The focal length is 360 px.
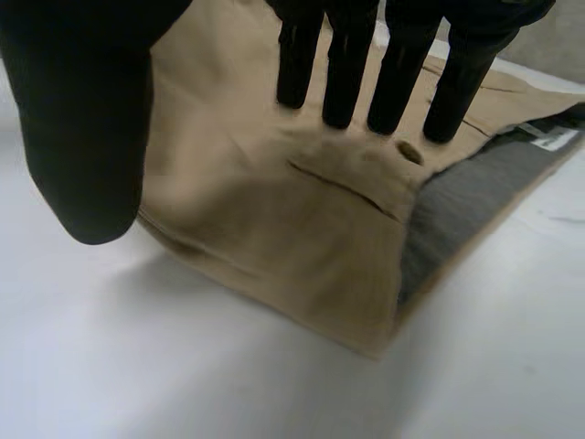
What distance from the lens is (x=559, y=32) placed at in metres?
0.575

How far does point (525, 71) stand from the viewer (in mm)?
592

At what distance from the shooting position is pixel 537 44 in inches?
23.64
